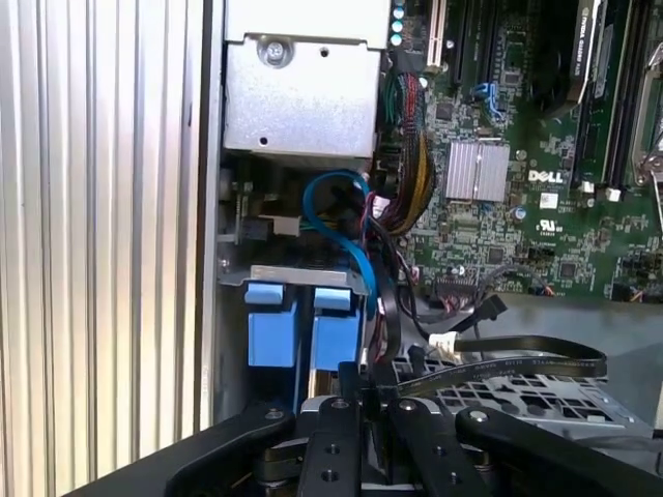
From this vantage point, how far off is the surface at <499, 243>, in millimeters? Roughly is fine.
The surface at <499, 243> sits about 316 mm away.

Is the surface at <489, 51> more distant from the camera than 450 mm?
No.

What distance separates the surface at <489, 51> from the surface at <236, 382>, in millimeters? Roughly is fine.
Close to 281 mm.

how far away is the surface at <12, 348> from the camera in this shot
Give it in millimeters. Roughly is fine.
Maybe 362 mm.

